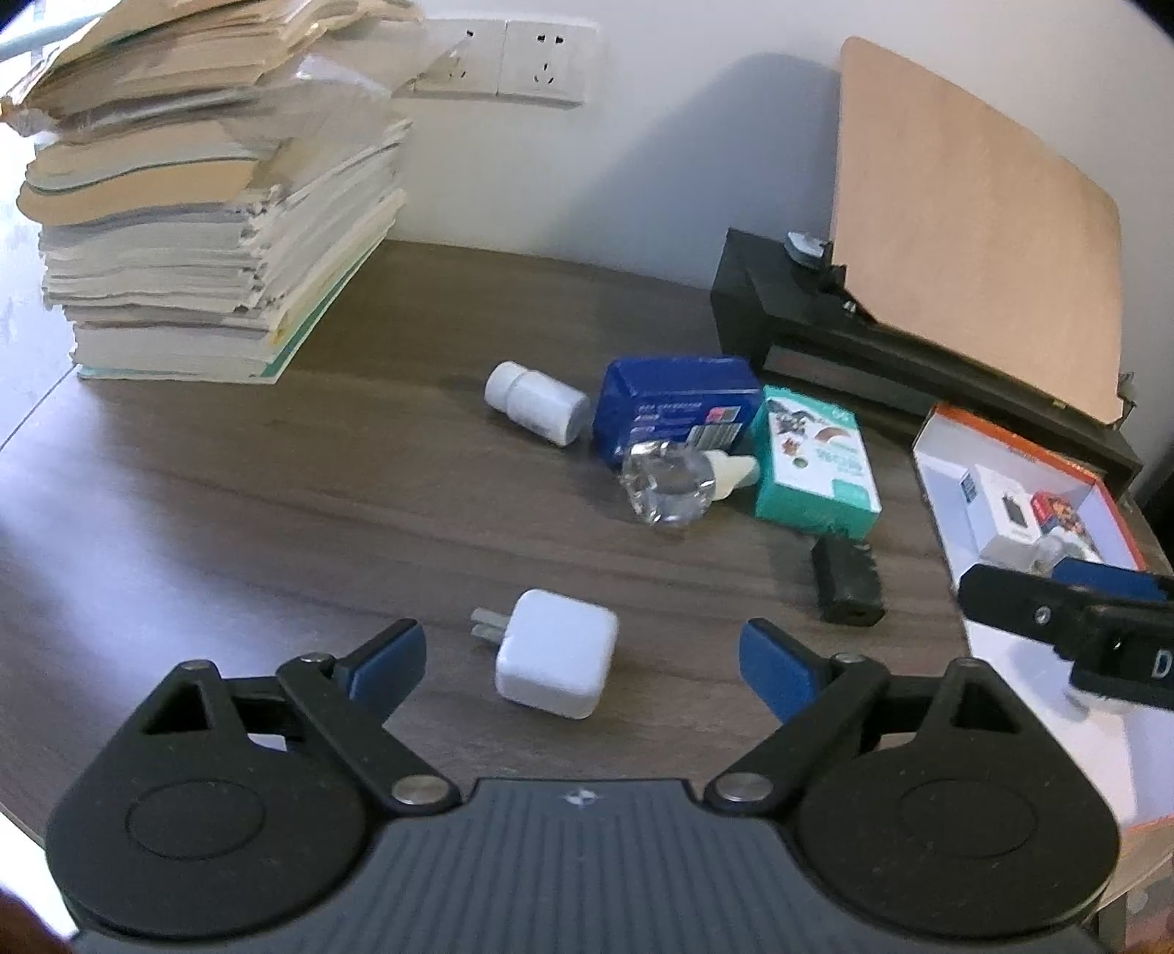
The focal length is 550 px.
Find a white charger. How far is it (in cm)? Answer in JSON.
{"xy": [555, 654], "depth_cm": 19.6}
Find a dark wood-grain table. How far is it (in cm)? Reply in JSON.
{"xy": [256, 514], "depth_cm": 25.0}
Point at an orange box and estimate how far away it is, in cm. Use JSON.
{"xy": [1027, 448], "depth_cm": 35.3}
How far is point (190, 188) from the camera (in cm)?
20.5
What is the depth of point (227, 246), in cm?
23.9
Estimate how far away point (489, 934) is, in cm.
3.7
